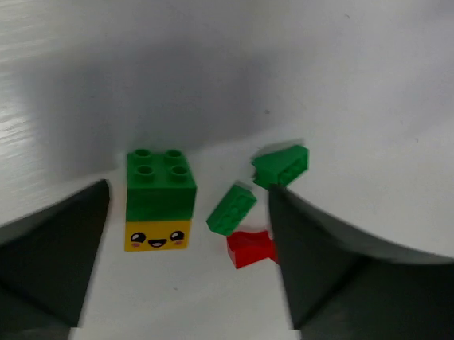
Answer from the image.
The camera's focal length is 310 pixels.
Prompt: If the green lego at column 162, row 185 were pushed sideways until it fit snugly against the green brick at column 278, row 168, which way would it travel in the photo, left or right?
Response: right

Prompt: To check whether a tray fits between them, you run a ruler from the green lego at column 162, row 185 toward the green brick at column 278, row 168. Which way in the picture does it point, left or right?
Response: right

